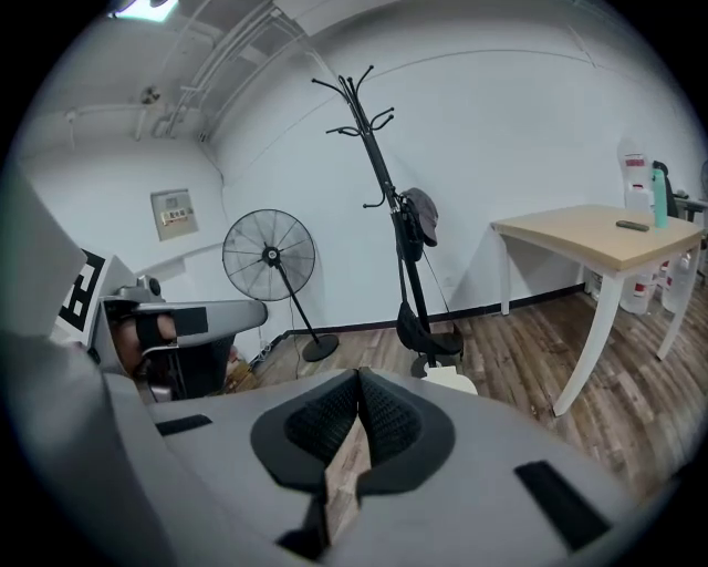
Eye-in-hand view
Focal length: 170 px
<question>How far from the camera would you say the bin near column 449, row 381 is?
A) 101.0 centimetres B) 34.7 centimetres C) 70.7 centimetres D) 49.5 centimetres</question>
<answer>D</answer>
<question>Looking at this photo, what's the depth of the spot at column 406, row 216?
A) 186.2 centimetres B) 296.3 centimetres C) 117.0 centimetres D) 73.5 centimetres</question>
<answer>D</answer>
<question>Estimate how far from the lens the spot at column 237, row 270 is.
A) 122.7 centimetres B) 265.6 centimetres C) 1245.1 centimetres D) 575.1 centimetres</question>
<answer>A</answer>
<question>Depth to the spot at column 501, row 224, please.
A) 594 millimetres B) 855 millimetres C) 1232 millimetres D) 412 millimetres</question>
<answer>B</answer>
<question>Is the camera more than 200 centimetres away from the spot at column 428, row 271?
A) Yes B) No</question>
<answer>B</answer>
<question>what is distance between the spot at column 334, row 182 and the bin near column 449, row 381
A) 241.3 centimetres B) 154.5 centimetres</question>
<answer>B</answer>
